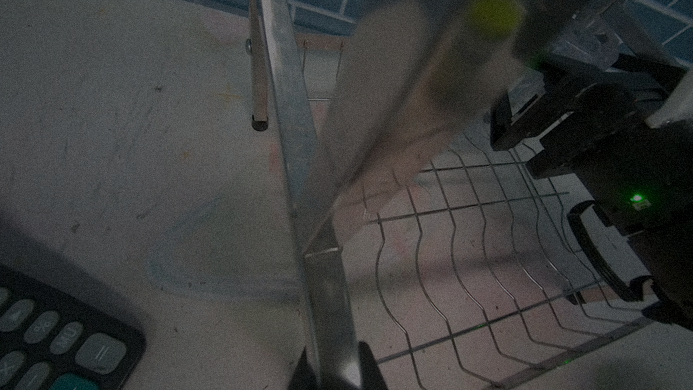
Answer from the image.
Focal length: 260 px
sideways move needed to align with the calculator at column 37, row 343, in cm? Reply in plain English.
About 17.1 centimetres left.

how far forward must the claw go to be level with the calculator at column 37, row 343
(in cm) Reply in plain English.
About 4.0 centimetres.

